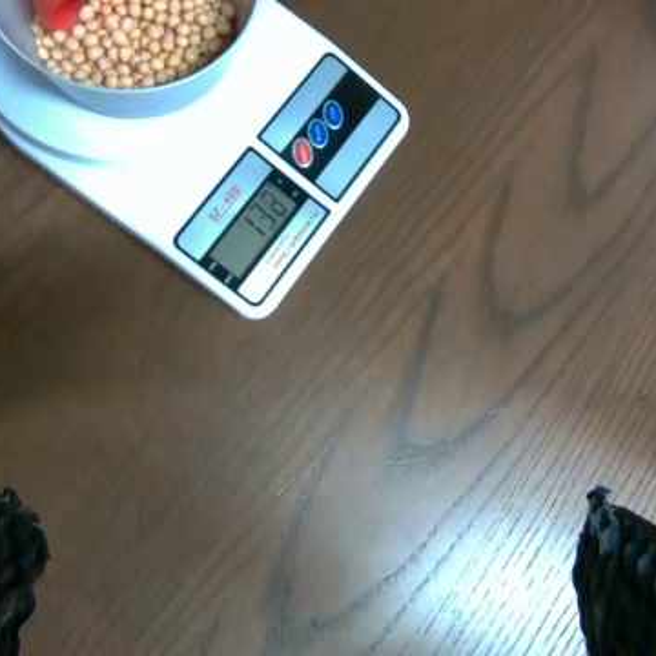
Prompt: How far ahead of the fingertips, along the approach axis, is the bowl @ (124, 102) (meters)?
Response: About 0.202 m, forward only.

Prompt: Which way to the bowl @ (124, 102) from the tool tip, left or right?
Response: The bowl @ (124, 102)? left.

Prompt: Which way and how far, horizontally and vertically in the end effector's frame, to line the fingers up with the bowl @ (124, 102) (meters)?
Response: Move the gripper 0.082 m left and 0.048 m up.

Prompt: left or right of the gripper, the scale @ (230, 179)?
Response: My answer: left.

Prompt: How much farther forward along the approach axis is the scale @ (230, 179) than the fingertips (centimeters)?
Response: 24.0 cm from the fingertips.

